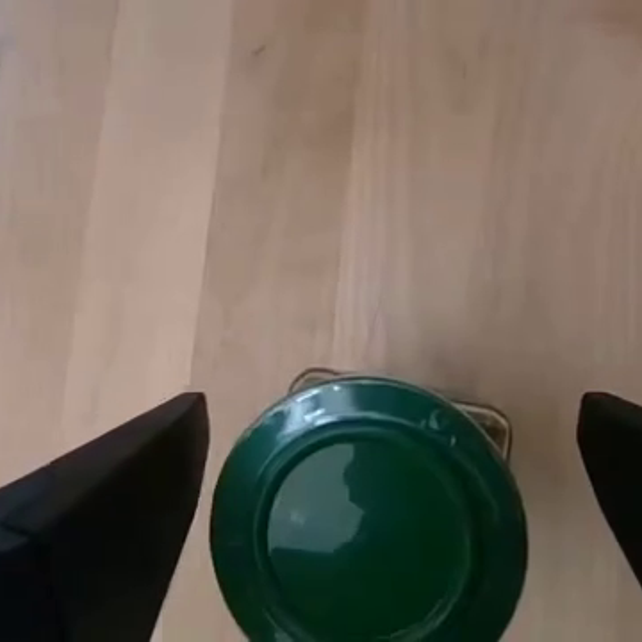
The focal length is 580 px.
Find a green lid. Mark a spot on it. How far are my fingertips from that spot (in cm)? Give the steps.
Where the fingertips would meet: pixel (391, 428), depth ≈ 11.0 cm
Green lid: pixel (371, 537), depth ≈ 7.8 cm
Ahead = object depth - fingertip depth = 7.8 - 11.0 = -3.2 cm
Right of the fingertips ≈ -0.6 cm
Down from the fingertips ≈ 0.9 cm
Total distance = √(ahead² + right² + down²) = √((-3.2)² + (-0.6)² + 0.9²) = 3.4 cm
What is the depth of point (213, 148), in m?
0.203
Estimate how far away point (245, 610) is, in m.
0.080
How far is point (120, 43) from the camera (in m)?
0.213
